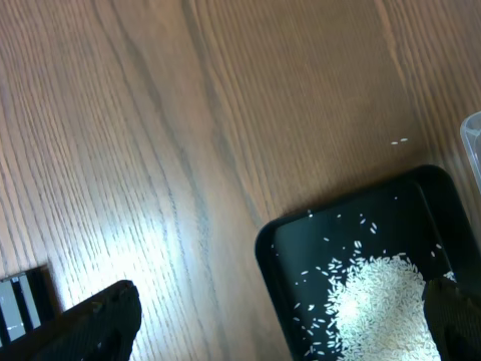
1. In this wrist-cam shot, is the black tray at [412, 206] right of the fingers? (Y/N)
Y
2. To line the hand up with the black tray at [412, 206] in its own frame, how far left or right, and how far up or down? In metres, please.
0.132 metres right, 0.091 metres down
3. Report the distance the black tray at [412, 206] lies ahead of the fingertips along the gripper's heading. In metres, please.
0.208 metres
